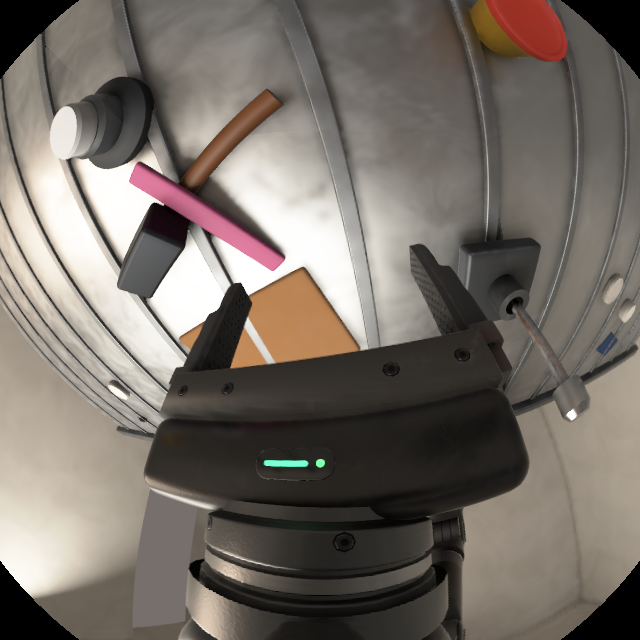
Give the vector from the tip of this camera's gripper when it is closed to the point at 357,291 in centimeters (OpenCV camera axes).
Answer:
(3.7, -0.2, 10.4)

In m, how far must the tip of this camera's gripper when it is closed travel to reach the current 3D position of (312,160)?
0.103

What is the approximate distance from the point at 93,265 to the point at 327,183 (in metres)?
0.330

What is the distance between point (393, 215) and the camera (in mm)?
198

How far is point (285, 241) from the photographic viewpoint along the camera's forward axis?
0.219 m

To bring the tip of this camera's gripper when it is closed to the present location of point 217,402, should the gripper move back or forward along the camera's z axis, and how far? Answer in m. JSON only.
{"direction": "back", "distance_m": 0.084}

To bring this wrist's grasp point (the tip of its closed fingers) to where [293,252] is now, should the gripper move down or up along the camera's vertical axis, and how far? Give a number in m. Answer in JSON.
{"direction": "up", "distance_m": 0.037}

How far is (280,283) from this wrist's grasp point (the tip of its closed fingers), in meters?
0.100

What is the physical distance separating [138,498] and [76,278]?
220.9 cm

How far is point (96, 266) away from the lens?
22.8 centimetres

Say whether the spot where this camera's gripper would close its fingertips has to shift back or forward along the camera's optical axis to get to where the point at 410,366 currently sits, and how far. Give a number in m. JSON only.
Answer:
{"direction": "back", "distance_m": 0.091}

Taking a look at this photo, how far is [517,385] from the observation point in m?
0.402

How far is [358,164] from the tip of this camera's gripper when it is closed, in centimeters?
10.5

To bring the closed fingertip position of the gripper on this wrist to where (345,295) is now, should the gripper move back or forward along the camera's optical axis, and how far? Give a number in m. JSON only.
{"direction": "forward", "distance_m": 0.108}

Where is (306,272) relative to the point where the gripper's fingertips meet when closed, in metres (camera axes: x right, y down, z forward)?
(-0.016, -0.018, 0.082)

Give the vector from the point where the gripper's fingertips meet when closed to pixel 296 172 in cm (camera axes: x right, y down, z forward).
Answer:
(-2.2, -9.4, 2.3)

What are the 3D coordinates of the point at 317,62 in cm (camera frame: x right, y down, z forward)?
(-0.2, -18.9, 10.4)

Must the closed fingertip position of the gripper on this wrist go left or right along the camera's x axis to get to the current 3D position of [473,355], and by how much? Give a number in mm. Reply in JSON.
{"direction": "right", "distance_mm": 39}

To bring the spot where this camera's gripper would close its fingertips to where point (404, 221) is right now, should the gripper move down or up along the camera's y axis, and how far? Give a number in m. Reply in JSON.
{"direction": "up", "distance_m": 0.062}

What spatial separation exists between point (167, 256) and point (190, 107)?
13.7cm
